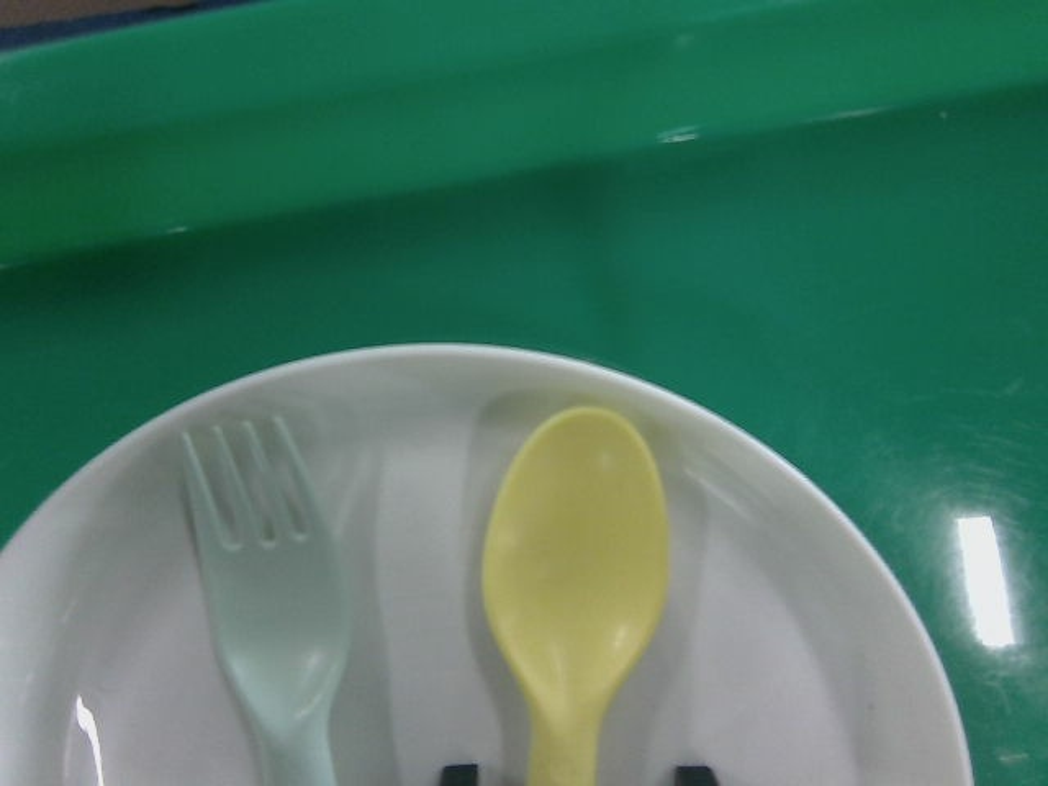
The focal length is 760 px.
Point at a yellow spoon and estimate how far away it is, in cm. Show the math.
Position in the image: (577, 549)
Edge pixels: (483, 596), (665, 596)
Apparent size = 665 - 483 = 182 px
Physical size ~ 3.3 cm
Depth = focal length * physical size / apparent size = 760 * 3.3 / 182 = 13.8 cm
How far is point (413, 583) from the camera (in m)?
0.143
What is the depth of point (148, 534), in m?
0.139
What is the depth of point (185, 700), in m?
0.145
